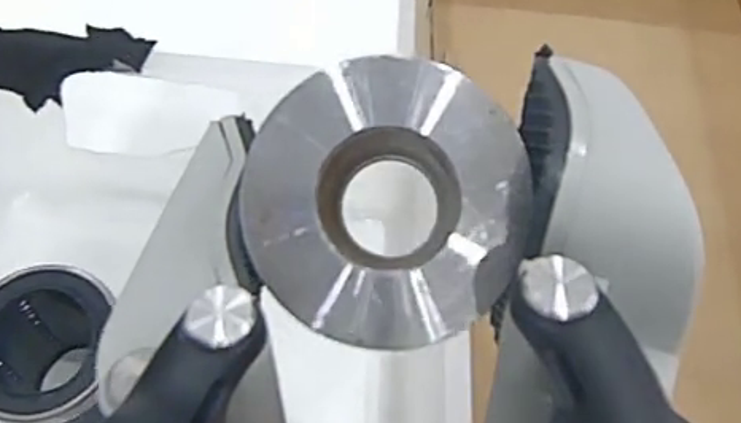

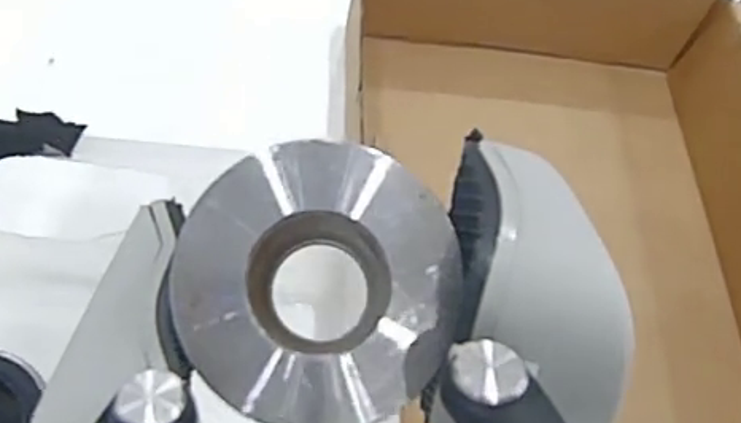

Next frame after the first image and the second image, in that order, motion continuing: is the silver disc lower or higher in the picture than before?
lower
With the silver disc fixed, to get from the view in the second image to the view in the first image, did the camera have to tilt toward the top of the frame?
no
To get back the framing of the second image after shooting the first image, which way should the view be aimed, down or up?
up
